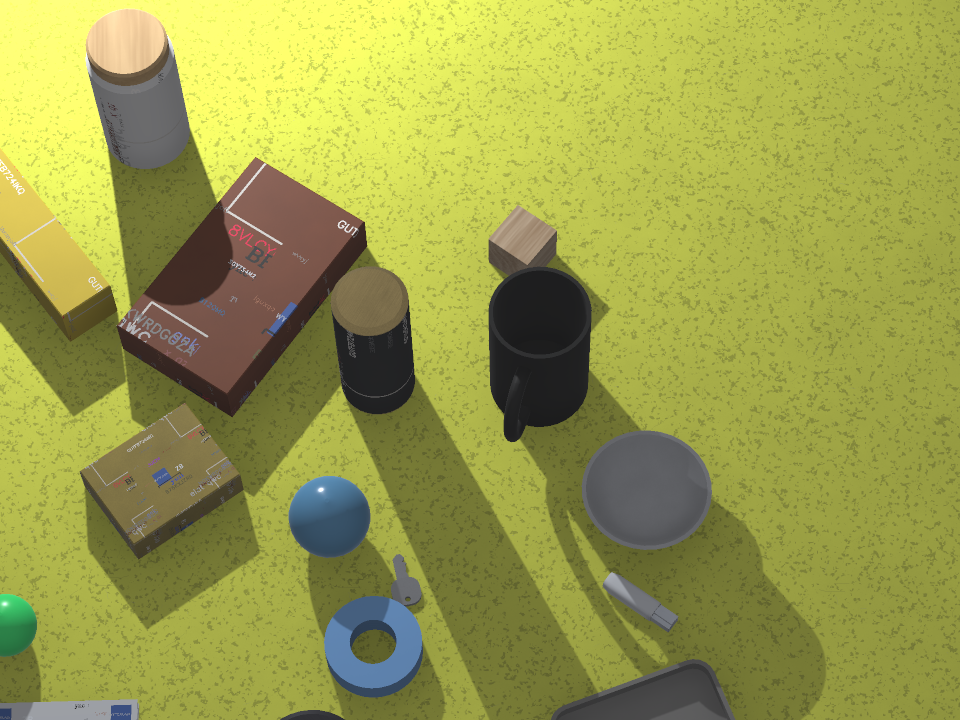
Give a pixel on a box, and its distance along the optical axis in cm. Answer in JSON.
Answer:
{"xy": [161, 480], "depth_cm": 193.5}

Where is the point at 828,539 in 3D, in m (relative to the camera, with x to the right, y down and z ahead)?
(0.244, 0.126, 1.939)

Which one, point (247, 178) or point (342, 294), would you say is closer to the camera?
point (342, 294)

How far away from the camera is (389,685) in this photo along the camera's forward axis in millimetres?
1876

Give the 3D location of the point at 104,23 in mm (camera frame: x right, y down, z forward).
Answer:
(-269, -241, 1979)

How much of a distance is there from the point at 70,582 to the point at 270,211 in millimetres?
307

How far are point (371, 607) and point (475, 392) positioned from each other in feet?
0.615

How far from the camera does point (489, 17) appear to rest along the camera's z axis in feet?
7.001

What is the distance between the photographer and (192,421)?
1.955 metres

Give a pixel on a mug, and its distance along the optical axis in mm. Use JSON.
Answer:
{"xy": [540, 328], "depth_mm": 1990}

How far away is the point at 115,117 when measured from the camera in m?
2.011

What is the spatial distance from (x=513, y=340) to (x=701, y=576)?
0.220 metres

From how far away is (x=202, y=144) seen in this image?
6.848ft

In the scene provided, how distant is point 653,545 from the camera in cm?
191.6

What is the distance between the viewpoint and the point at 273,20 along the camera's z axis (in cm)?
213.5

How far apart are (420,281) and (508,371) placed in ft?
0.488

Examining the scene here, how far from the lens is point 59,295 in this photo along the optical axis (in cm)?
198.6

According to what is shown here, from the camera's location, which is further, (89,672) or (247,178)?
(247,178)
